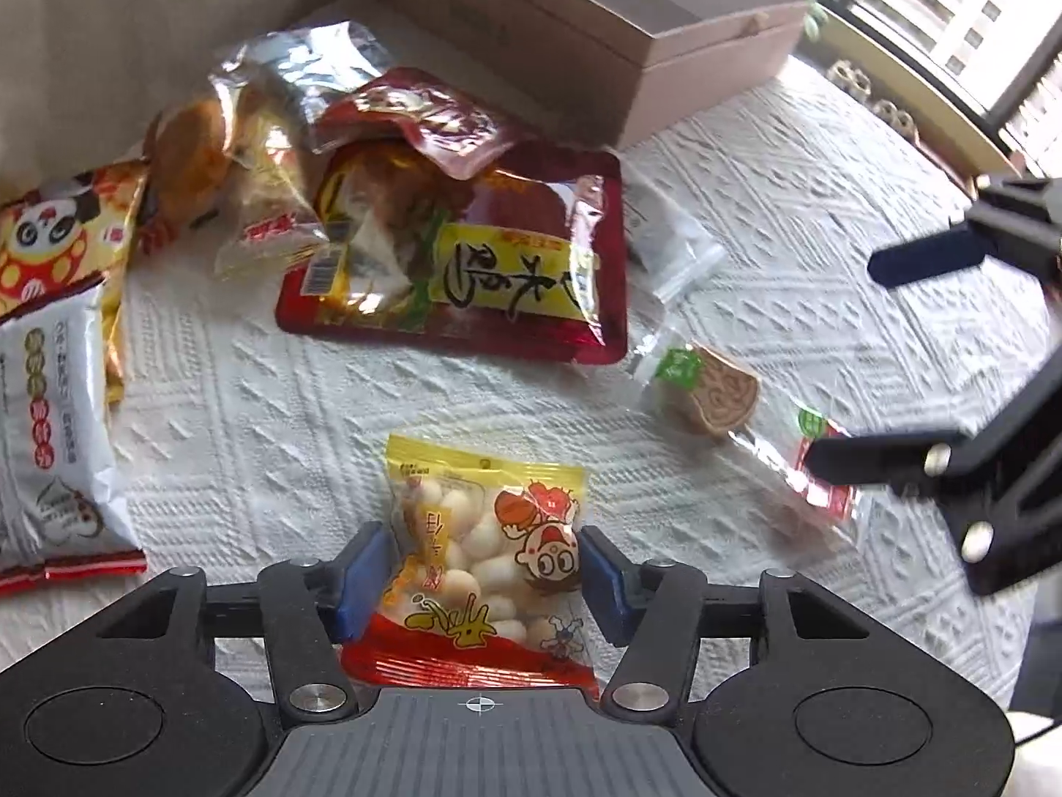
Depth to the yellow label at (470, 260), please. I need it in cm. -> That's 19.0 cm.
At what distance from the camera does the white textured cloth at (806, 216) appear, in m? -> Around 0.236 m.
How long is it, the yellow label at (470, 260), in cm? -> It's about 5.1 cm long.
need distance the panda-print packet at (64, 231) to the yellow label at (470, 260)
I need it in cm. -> Best guess: 17.1 cm.
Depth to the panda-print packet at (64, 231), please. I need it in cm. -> Roughly 16.9 cm.
